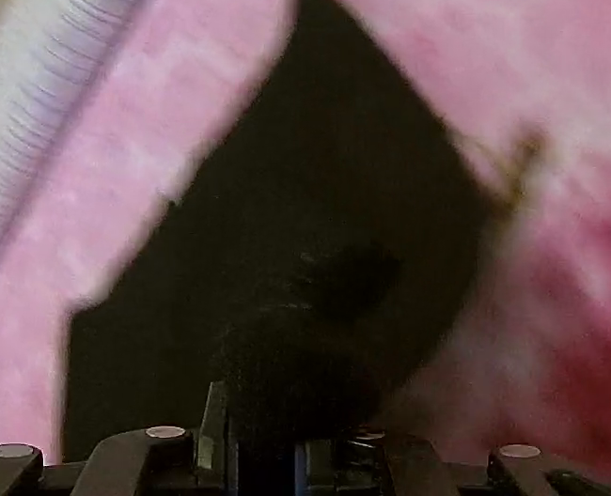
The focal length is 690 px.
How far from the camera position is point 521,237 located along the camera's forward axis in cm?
28.3

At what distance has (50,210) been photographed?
93.9 cm

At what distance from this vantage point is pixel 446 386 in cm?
29.0

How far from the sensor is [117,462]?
0.087 meters

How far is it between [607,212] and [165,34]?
671mm

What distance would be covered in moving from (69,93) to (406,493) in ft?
3.209

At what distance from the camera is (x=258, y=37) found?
1.977 feet

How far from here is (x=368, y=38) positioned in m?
0.435

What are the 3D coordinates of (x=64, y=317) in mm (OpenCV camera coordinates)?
(-271, 79, 748)

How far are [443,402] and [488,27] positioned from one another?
19.3 centimetres

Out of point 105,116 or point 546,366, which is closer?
point 546,366

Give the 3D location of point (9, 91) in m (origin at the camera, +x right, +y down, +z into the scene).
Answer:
(-0.450, -0.240, 0.976)

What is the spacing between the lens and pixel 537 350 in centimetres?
26.1

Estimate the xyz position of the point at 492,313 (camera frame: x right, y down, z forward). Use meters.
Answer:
(0.078, 0.027, 0.283)

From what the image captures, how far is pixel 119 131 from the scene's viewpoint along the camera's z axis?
0.809 m

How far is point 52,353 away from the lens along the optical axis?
29.39 inches

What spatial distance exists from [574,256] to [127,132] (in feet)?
2.065

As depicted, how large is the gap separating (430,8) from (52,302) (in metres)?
0.596
